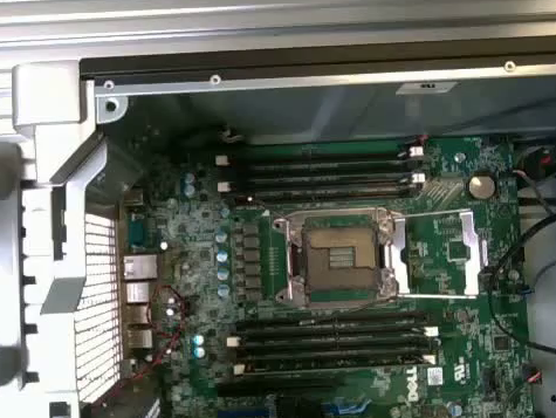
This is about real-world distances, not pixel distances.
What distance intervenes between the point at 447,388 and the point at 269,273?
0.165 m

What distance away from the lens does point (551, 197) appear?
39.2 centimetres

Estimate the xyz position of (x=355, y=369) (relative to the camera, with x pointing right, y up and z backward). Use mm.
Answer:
(60, -124, -353)

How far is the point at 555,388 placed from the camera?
37.2 cm

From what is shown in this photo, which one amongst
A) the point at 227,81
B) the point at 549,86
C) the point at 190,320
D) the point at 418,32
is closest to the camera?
the point at 227,81

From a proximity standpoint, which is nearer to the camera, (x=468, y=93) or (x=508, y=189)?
(x=468, y=93)

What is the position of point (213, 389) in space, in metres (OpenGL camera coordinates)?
(-0.050, -0.139, -0.347)

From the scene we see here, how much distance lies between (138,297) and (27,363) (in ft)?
0.408

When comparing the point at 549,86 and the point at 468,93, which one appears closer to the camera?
the point at 549,86

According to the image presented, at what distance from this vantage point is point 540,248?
1.262 feet

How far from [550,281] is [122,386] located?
1.128 ft

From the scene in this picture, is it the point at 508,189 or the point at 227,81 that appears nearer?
the point at 227,81

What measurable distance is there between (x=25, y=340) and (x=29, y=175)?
0.450 ft

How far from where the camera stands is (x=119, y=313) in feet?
1.026

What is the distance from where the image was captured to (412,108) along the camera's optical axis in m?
0.299

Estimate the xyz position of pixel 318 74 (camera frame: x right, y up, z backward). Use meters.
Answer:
(0.019, 0.063, -0.221)

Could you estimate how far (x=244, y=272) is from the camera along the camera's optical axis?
1.170 ft

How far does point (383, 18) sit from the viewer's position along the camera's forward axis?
405 millimetres

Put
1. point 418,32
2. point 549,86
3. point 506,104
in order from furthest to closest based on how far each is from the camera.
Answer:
point 418,32 > point 506,104 > point 549,86

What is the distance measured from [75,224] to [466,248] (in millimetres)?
291

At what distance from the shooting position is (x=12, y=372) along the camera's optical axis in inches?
13.68

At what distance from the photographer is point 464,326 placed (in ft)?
1.192

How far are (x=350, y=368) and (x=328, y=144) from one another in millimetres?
174
